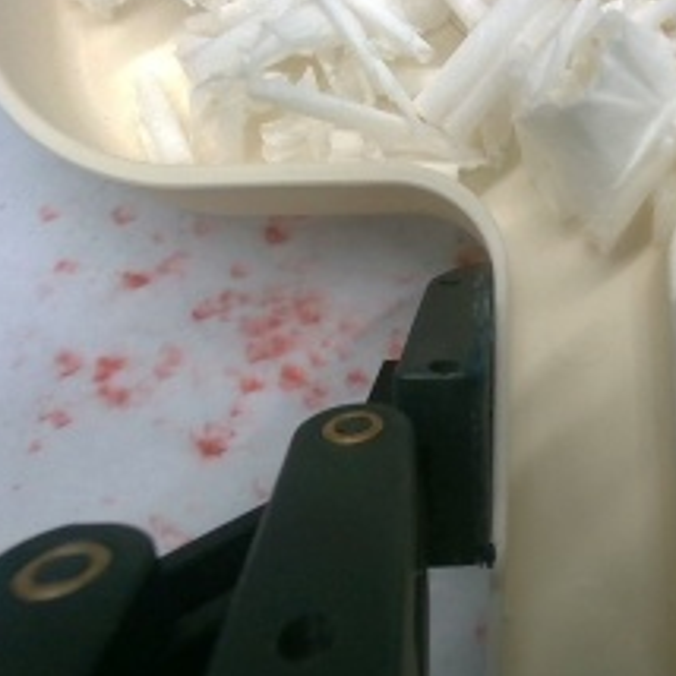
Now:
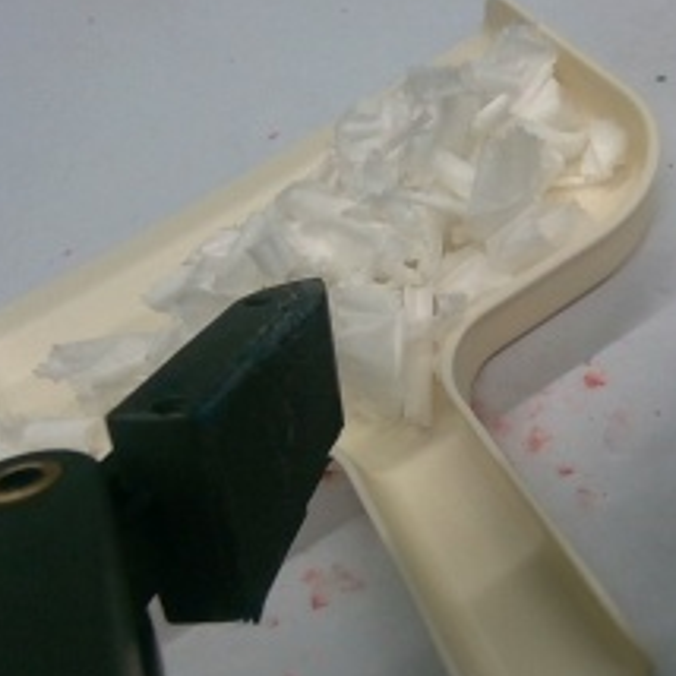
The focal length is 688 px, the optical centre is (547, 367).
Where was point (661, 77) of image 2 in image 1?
out of view
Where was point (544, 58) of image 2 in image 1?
out of view
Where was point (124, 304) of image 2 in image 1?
out of view
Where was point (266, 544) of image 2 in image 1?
on the gripper
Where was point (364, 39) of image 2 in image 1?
out of view
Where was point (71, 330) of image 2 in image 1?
out of view
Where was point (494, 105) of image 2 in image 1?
out of view
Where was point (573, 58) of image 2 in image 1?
out of view
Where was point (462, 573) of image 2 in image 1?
hidden
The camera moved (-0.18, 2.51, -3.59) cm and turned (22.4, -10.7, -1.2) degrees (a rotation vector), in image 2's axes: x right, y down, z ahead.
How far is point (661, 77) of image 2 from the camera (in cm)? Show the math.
Match in image 1: out of view, so can't triangulate
Estimated depth ≈ 19.3 cm
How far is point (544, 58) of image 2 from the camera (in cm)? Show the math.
Match in image 1: out of view, so can't triangulate
Estimated depth ≈ 17.6 cm
